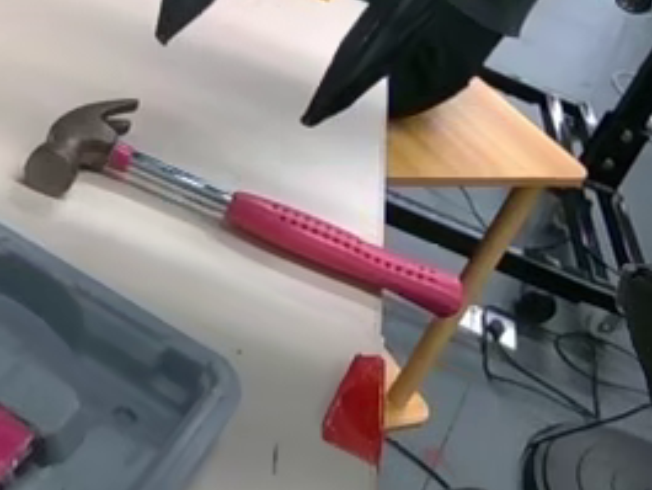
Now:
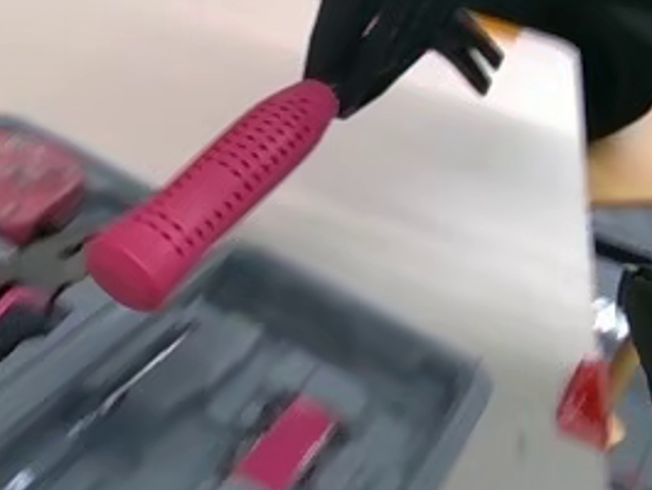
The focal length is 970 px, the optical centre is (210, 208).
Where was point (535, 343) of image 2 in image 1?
[303, 334]
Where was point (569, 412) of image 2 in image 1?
[337, 418]
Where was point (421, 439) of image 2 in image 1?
[147, 458]
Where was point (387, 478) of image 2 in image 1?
out of view
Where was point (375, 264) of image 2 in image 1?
[126, 237]
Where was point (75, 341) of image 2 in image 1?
out of view
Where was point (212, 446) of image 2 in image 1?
out of view
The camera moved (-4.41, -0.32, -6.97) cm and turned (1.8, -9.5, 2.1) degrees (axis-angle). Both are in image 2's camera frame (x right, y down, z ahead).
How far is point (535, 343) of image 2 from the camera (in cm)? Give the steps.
Match in image 1: (303, 334)
Lens distortion: small
With the camera's turn undone = (303, 334) rotated by (-1.8, 9.5, -2.1) degrees = (476, 363)
Parallax in x = 476 - 535 = -59 px
Pixels from centre = 476 - 210 = 266 px
Depth = (focal length * move right - pixels from centre * move ahead) / parallax = (970 * (-4.41) - 266 * (-6.97)) / (-59) = (-4277.7 - (-1854.02)) / (-59) = -2423.68 / (-59) = 41.1 cm
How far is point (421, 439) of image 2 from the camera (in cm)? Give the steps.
Match in image 1: (147, 458)
Lens distortion: small
With the camera's turn undone = (147, 458) rotated by (-1.8, 9.5, -2.1) degrees = (318, 491)
Parallax in x = 318 - 421 = -103 px
Pixels from centre = 318 - 210 = 108 px
Depth = (focal length * move right - pixels from centre * move ahead) / parallax = (970 * (-4.41) - 108 * (-6.97)) / (-103) = (-4277.7 - (-752.76)) / (-103) = -3524.94 / (-103) = 34.2 cm
